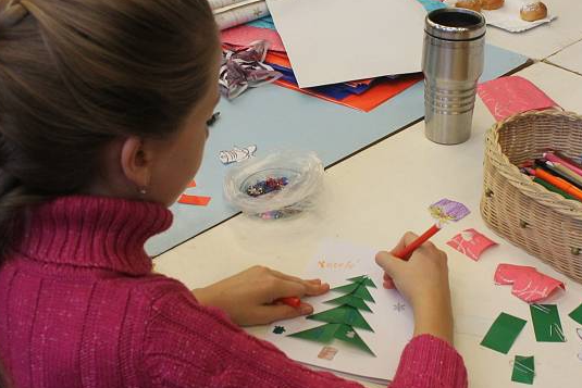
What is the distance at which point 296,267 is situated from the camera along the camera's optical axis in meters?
0.98

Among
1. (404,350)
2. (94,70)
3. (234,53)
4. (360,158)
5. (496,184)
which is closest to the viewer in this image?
(94,70)

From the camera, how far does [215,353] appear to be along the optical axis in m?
0.68

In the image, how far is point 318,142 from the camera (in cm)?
123

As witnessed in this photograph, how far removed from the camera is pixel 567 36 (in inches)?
59.1

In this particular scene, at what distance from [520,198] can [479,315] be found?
163 mm

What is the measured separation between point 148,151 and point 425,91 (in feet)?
1.99

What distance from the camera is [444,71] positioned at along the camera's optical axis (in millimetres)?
1140

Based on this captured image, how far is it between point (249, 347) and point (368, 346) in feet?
0.64

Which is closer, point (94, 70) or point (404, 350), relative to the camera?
point (94, 70)

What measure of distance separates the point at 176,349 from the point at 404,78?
2.87ft

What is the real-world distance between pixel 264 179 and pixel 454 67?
341mm

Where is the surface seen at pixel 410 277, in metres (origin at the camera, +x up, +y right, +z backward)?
(-0.10, 0.15, -0.88)

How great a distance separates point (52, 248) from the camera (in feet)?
2.29

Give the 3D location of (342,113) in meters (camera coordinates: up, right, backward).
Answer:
(0.14, 0.09, -1.31)

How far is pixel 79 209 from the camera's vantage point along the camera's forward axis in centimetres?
69

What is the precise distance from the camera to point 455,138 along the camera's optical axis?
3.93 ft

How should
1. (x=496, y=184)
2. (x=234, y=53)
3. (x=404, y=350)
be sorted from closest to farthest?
1. (x=404, y=350)
2. (x=496, y=184)
3. (x=234, y=53)

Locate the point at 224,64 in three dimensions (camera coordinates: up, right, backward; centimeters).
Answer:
(25, -13, -145)

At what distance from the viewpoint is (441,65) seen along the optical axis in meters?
1.14

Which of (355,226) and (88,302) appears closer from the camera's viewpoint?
(88,302)

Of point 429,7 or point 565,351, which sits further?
point 429,7

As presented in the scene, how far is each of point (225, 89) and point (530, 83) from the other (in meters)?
0.56
